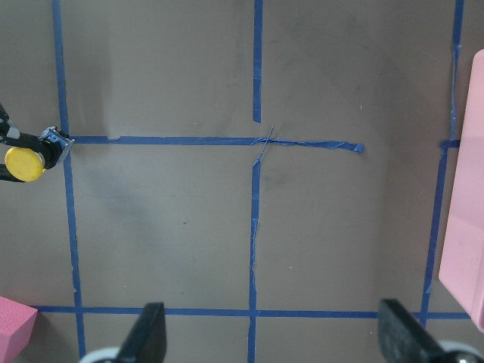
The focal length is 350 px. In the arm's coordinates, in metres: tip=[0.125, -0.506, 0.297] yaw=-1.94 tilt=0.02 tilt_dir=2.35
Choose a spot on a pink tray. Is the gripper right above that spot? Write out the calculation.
Pink tray: at (461, 275)
Spot straight below the gripper: (256, 199)
Offset right in the image ≈ 0.238 m
Offset up in the image ≈ -0.089 m
Image right, in the arm's axes = (cos(yaw), sin(yaw)) = (cos(-1.94), sin(-1.94)) = (-0.361, -0.933)
Image up, in the arm's axes = (-sin(yaw), cos(yaw)) = (0.933, -0.361)
Move = offset right * image right + offset up * image up = 0.238 * (-0.361, -0.933) + (-0.089) * (0.933, -0.361) = (-0.169, -0.190) m
Target = tip + move = (0.125, -0.506) + (-0.169, -0.190) = (-0.044, -0.696) m
Length of the move = sqrt((-0.169)^2 + (-0.190)^2) = 0.254 m
Lined up (within 0.02 m)? 0.254 >= 0.02, so no
